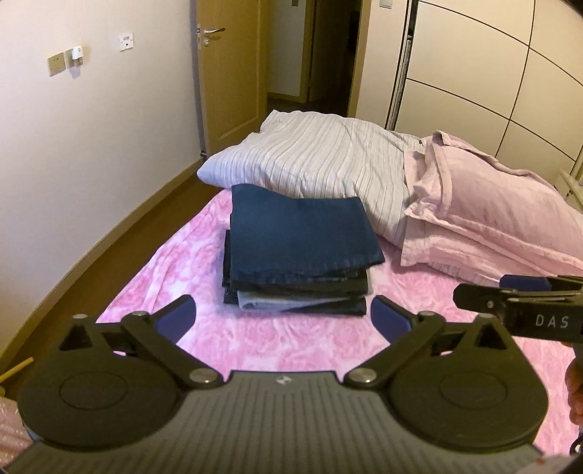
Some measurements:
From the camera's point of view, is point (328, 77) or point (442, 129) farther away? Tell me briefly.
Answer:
My answer is point (328, 77).
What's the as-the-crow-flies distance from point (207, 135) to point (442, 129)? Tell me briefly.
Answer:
Approximately 1.81 m.
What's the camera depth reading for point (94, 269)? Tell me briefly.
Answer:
Maybe 1.34 m.
